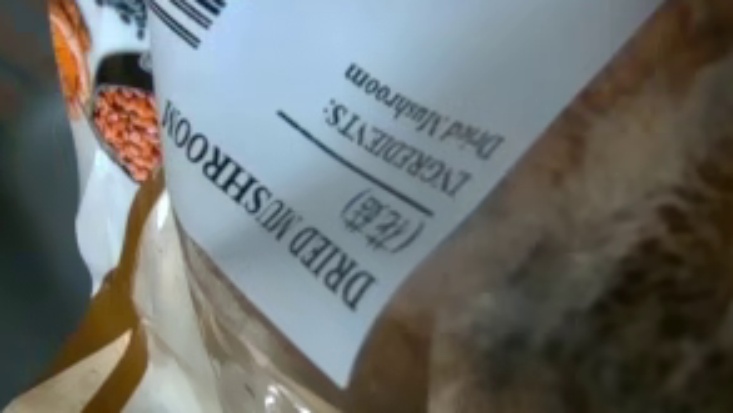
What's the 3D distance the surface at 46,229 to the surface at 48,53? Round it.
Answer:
about 8 cm
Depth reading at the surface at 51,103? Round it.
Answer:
about 36 cm
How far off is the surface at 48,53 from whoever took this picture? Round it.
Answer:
about 33 cm
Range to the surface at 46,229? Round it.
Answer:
about 36 cm
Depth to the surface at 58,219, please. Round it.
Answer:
about 36 cm
